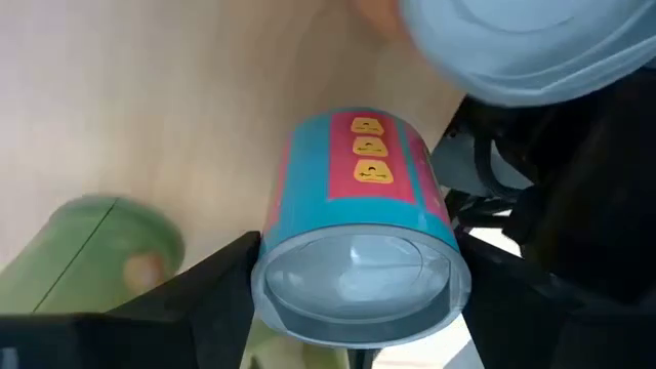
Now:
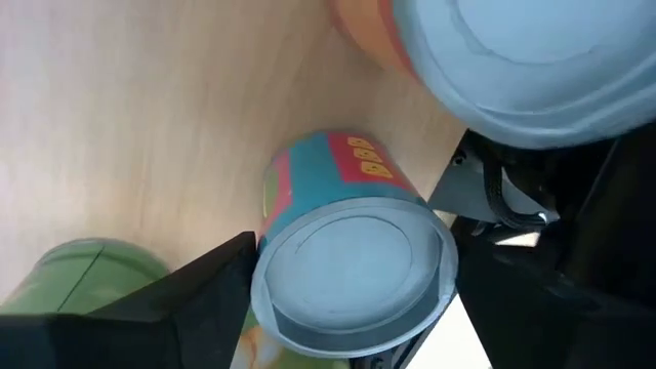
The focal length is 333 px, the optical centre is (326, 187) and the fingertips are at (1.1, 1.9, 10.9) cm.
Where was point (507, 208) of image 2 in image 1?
[496, 181]
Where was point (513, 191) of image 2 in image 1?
[500, 164]
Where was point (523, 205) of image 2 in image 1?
[509, 179]
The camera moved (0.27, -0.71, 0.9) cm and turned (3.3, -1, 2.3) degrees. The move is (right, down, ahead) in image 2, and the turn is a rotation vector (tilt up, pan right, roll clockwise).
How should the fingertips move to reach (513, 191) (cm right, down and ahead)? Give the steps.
Match in image 1: (500, 164)
Lens distortion: small
Without the rotation = (500, 164) rotated by (-3.3, 1, -2.3) degrees = (506, 176)
Disparity in y = 176 - 191 = -15 px
Pixels from centre = 176 - 187 = -11 px
Depth = (focal length × move down - pixels from centre × move ahead) / disparity = (333 × (-0.71) - (-11) × 0.9) / (-15) = (-236.43 - (-9.9)) / (-15) = -226.53 / (-15) = 15.1 cm
Right of the camera = (x - centre x) × depth / focal length = (513 - 326) × 15.1 / 333 = 8.5 cm
Down from the camera = (y - centre y) × depth / focal length = (191 - 187) × 15.1 / 333 = 0.2 cm
From the fingertips = (right, down, depth) - fingertips = (8.5, 0.2, 15.1) - (1.1, 1.9, 10.9) = (7.4, -1.7, 4.2) cm
Between the fingers? no
